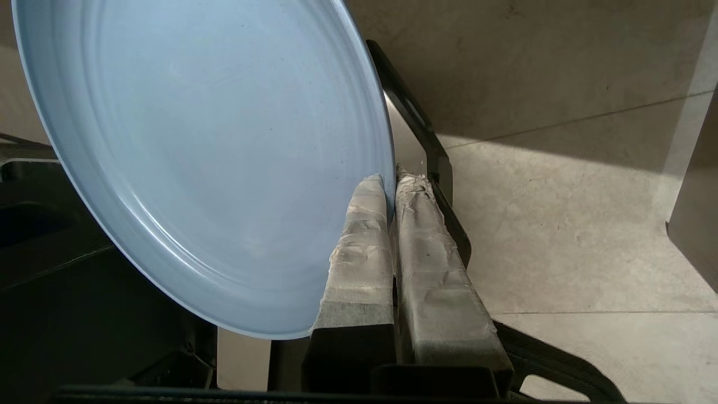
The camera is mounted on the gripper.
From this vantage point, how far off is the dish near (207, 151)?
Answer: The depth is 188 millimetres.
From this vantage point, how far off is the spot at pixel (638, 271)?
Answer: The depth is 582 millimetres.
From this vantage point, how far off is the spot at pixel (638, 350)?
Answer: The depth is 626 millimetres.
